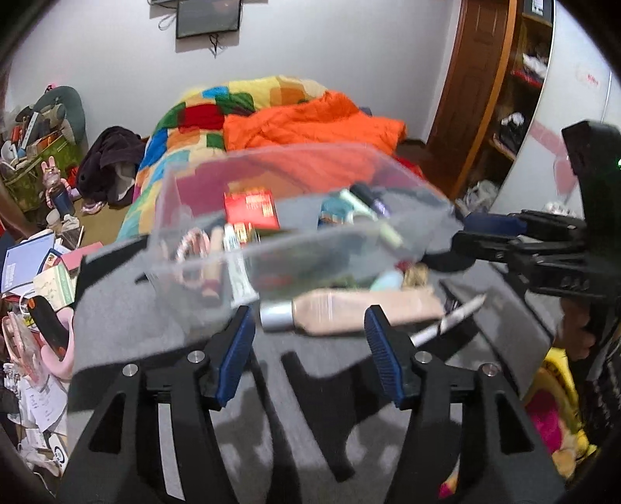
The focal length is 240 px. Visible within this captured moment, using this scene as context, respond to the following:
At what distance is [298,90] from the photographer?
29.89 inches

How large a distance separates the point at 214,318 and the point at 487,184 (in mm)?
1798

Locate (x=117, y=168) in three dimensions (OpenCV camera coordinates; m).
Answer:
(-0.698, -0.295, 0.613)

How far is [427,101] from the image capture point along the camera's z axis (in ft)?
6.08

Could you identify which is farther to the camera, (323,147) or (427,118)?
(427,118)

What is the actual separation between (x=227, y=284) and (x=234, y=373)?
0.262 ft

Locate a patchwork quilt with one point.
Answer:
(186,128)

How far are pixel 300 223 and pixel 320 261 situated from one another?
0.11m

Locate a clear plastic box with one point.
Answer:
(272, 217)

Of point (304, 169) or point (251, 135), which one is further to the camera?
point (251, 135)

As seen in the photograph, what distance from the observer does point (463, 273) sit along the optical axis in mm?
242

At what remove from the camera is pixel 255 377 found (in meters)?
0.15

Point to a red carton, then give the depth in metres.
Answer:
[250, 209], 0.246 metres

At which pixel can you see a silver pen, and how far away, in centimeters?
(446, 320), 17.7 centimeters

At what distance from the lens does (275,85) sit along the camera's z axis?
728mm

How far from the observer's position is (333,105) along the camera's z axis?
60.9 cm

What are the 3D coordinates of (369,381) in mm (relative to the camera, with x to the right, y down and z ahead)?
(42, 95, 150)

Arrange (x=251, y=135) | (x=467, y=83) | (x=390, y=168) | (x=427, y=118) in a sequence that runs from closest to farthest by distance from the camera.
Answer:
(x=390, y=168) → (x=251, y=135) → (x=467, y=83) → (x=427, y=118)

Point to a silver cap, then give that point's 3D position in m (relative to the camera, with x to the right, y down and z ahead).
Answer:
(277,316), at (-0.024, 0.047, 0.167)

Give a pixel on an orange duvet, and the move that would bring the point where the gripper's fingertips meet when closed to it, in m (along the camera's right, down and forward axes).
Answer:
(311, 124), offset (0.000, -0.362, 0.429)

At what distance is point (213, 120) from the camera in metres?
0.64

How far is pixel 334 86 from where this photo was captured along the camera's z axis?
1531mm

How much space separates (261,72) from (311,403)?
178.3 cm
